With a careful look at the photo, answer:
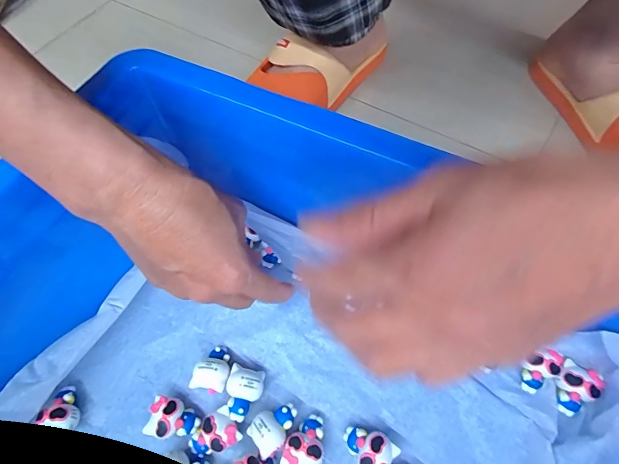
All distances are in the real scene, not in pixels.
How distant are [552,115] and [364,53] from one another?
0.22m

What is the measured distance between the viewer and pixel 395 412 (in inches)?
10.64

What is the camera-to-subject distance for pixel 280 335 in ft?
0.97

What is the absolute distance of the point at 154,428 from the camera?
10.08 inches

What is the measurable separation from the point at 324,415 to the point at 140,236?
179 mm

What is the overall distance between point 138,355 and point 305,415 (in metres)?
0.14

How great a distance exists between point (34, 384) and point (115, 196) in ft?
0.54

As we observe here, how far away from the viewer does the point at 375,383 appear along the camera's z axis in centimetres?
28.1

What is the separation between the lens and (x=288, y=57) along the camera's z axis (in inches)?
14.98

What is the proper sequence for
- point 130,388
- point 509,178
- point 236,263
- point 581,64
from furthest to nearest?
point 581,64 → point 130,388 → point 236,263 → point 509,178

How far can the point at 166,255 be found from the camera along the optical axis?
201mm

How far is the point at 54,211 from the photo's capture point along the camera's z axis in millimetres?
238

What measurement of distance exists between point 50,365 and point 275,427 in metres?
0.16

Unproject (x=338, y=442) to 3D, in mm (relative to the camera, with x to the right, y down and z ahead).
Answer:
(21, 147, 263)

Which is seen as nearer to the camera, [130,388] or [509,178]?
[509,178]

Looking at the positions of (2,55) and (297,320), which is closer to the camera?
(2,55)

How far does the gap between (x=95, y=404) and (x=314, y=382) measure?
16.4cm

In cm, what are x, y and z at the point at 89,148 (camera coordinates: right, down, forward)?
(-10.0, -3.8, 17.1)

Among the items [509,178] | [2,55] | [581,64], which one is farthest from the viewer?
[581,64]

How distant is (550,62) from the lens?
397 mm

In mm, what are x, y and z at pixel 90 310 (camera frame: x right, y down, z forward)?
(-171, 62, 295)

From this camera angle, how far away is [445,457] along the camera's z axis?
255mm

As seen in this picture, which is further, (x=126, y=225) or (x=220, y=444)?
(x=220, y=444)
